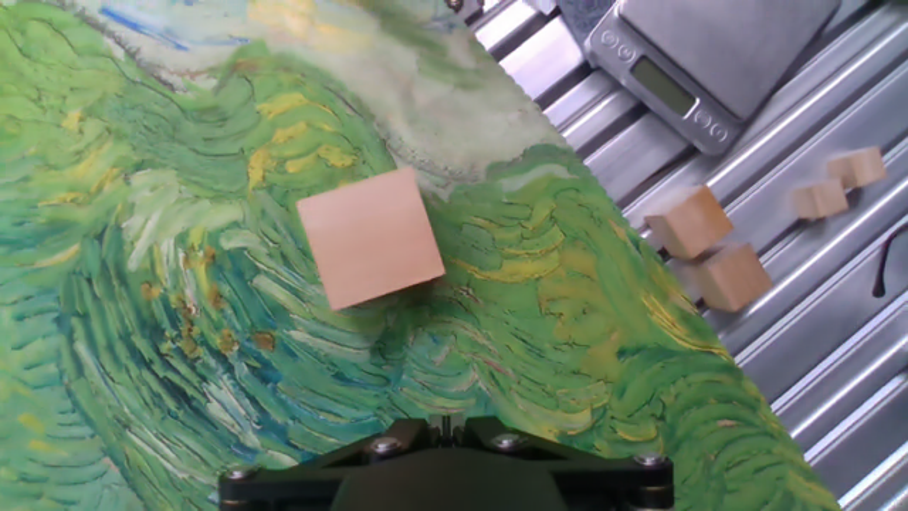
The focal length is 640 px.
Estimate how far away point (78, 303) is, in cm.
36.2
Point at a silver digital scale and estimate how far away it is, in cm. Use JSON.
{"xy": [698, 54], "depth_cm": 37.2}
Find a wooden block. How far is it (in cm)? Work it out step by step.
Location: (366, 227)
Edges: (314, 256), (428, 220)
Size in the image = √((428 - 314)² + (256 - 220)²) = 120 px
Real size ≈ 5.9 cm
Distance from the camera = focal length × real size / size in the image = 640 × 5.9 / 120 = 31.5 cm
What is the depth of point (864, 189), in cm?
40.6
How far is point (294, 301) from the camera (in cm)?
37.3
